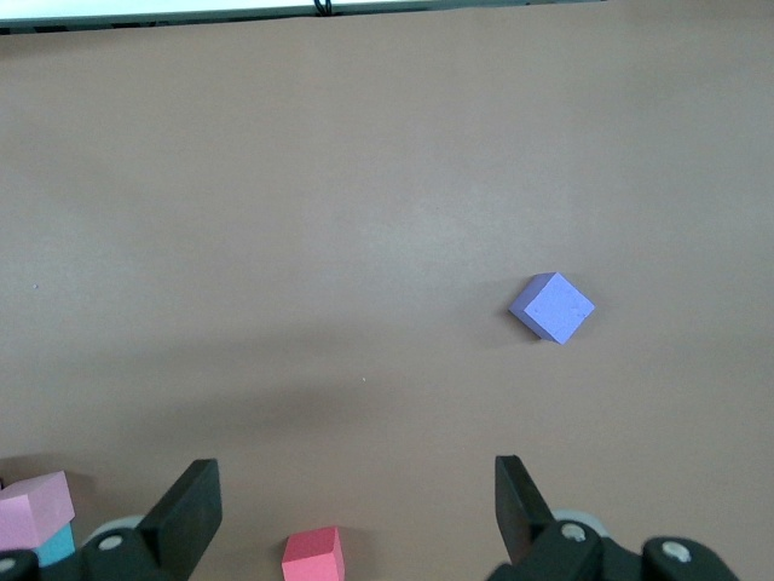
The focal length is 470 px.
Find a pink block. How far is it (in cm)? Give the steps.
Pixel: (36, 505)
Edges: (24, 480), (40, 545)
Size in pixels = √((40 - 24)² + (545 - 480)²) = 67 px
Actual size ≈ 7.9 cm
Depth = focal length · actual size / size in pixels = 470 · 7.9 / 67 = 55.4 cm
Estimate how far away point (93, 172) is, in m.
0.566
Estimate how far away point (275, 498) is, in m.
0.581
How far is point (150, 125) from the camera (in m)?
0.567
